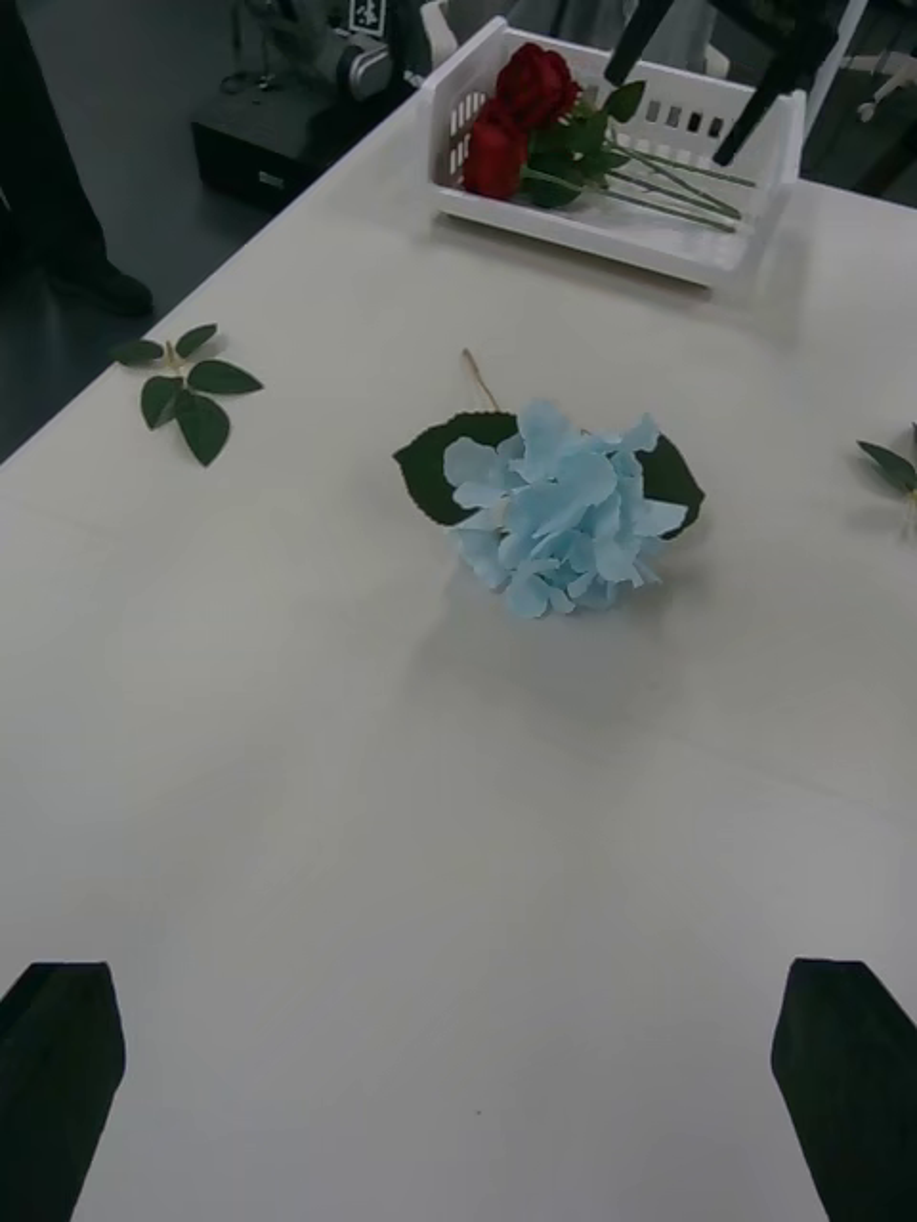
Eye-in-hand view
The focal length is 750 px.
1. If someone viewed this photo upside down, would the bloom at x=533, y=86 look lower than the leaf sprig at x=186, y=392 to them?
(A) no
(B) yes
B
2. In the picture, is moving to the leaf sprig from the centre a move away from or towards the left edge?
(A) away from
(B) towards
B
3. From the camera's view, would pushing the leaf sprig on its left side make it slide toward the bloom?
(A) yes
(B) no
A
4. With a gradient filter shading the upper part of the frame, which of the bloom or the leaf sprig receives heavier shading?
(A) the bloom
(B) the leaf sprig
A
